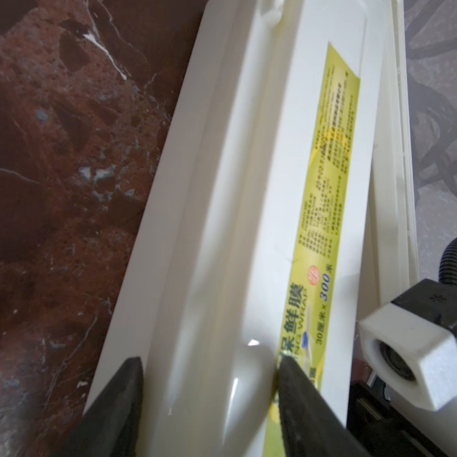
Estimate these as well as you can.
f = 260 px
- the yellow-green label at column 307, row 311 ahead of fingertips along the gripper's axis: 0.6in
- TCP centering move for the yellow-green label at column 307, row 311: Right 1.5in; up 0.5in
